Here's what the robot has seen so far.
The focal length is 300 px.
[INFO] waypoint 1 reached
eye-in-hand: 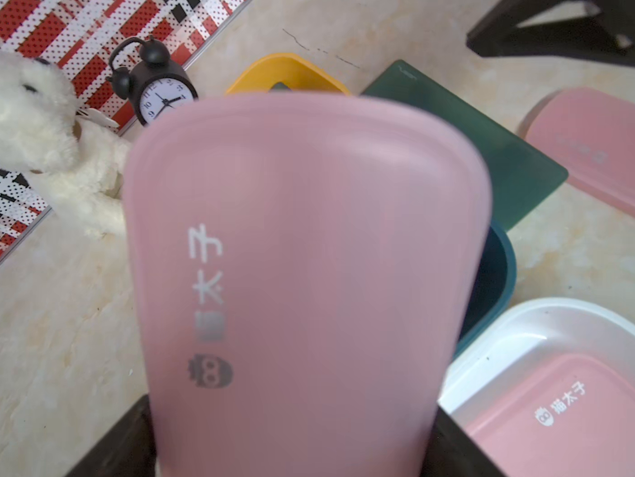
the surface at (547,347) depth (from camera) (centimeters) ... 22.1
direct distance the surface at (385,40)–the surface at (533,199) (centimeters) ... 24.6
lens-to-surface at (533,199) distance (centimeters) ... 26.9
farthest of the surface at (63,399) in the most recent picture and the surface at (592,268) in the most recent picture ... surface at (63,399) in the most recent picture
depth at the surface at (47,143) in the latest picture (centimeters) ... 26.1
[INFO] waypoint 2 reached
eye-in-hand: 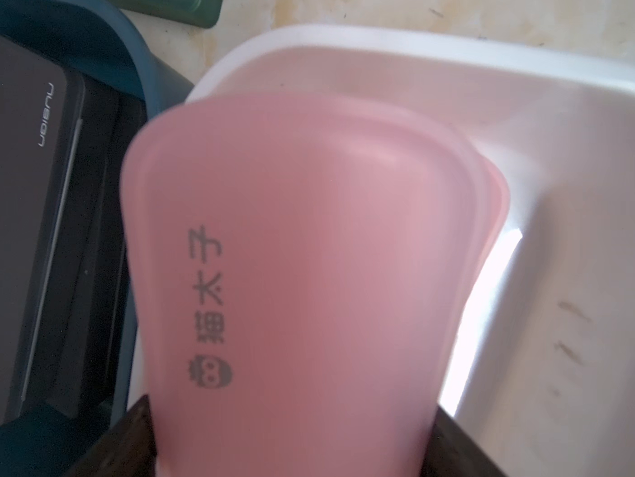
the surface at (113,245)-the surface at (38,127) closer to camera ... surface at (38,127)
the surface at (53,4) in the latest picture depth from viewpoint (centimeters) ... 11.1
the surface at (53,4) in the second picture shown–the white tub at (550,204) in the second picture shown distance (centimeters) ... 21.1
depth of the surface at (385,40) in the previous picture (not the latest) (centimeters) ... 38.4
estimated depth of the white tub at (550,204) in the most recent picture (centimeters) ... 13.0
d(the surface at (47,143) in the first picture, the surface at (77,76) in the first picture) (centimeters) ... 24.6
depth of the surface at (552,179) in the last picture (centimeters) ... 12.6
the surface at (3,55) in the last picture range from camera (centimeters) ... 12.0
